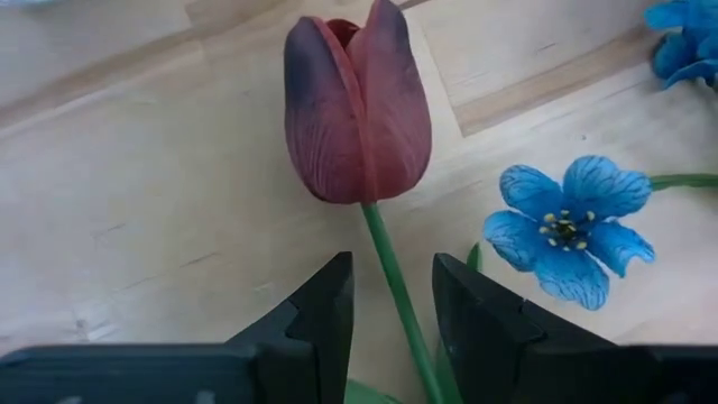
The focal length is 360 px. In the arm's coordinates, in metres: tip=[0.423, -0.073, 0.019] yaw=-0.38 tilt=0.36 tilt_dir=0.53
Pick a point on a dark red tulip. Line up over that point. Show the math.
Dark red tulip: at (358, 107)
Spot straight below the gripper: (394, 267)
Error right in the picture ~ -0.017 m
Error up in the picture ~ 0.042 m
Picture right, in the arm's axes = (cos(yaw), sin(yaw)) = (cos(-0.38), sin(-0.38)) = (0.929, -0.371)
Picture up, in the arm's axes = (-sin(yaw), cos(yaw)) = (0.371, 0.929)
Move = error right * picture right + error up * picture up = -0.017 * (0.929, -0.371) + 0.042 * (0.371, 0.929) = (0.000, 0.045) m
Goal = tip + move = (0.423, -0.073) + (0.000, 0.045) = (0.423, -0.028) m
Length of the move = sqrt(0.000**2 + 0.045**2) = 0.045 m
Lined up before moving (within 0.02 m)? 0.045 >= 0.02, so no
